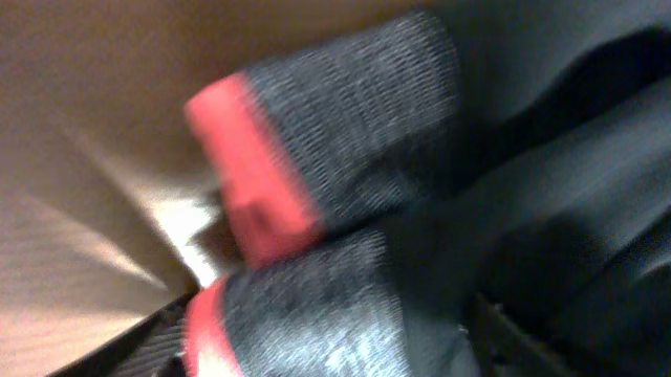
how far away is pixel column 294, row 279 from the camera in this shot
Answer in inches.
Approximately 3.4 inches.
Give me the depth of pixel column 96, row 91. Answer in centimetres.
About 6.6 centimetres.
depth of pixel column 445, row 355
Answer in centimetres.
Roughly 9.5 centimetres.
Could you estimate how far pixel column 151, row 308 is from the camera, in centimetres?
It's about 9.2 centimetres away.
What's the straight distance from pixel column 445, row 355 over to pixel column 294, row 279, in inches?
Looks like 1.9 inches.
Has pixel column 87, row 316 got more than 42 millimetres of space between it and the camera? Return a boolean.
True
